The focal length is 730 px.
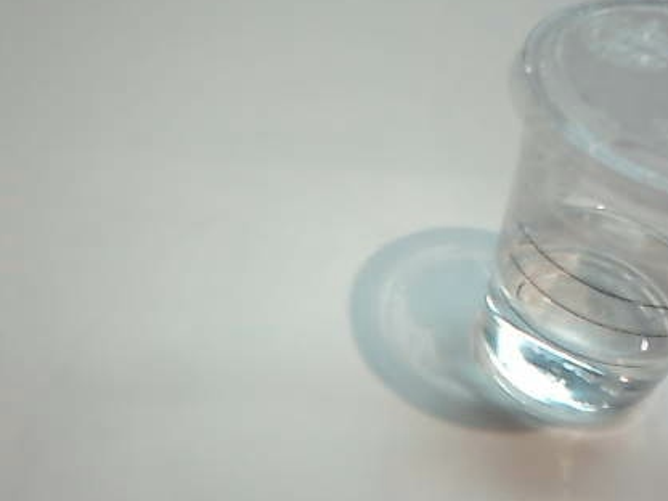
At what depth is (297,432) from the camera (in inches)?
10.18

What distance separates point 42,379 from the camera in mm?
264

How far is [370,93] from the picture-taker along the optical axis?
0.41 metres

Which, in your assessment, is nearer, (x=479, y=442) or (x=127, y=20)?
(x=479, y=442)

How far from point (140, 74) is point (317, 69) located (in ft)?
0.33

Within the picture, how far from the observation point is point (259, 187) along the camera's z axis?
346 mm

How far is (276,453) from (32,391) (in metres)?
0.09

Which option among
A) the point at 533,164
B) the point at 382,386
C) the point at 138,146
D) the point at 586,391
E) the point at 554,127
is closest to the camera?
the point at 554,127

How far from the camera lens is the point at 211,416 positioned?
260mm

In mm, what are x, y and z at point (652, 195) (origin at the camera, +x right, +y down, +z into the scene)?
(75, -13, 178)

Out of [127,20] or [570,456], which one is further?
[127,20]

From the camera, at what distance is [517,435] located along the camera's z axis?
0.27 metres

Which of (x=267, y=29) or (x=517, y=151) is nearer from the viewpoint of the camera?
(x=517, y=151)

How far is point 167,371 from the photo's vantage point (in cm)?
27.1

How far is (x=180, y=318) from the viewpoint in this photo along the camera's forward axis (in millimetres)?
288

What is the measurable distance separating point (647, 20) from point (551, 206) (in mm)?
63

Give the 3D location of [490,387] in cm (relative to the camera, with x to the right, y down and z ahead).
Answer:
(5.9, 5.2, 27.8)

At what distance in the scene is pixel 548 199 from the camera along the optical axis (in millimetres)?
206

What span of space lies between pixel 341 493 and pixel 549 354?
84 millimetres

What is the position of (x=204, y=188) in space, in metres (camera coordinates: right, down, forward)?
(-0.061, -0.029, 0.342)

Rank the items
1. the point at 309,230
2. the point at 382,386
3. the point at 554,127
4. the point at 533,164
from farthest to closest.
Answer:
the point at 309,230, the point at 382,386, the point at 533,164, the point at 554,127

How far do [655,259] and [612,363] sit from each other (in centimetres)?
5.5
